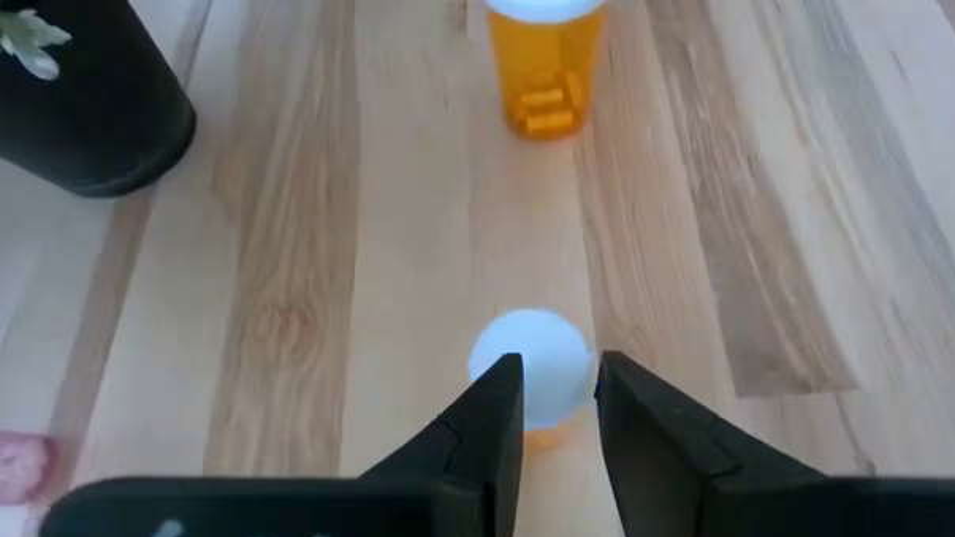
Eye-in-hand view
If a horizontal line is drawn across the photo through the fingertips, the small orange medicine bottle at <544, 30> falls above it.
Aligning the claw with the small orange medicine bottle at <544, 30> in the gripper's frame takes 0.1 centimetres left and 7.6 centimetres up.
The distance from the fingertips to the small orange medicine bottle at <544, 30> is 11.6 centimetres.
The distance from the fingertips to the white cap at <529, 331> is 1.2 centimetres.
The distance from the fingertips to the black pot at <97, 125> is 19.5 centimetres.
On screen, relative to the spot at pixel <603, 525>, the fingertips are higher.
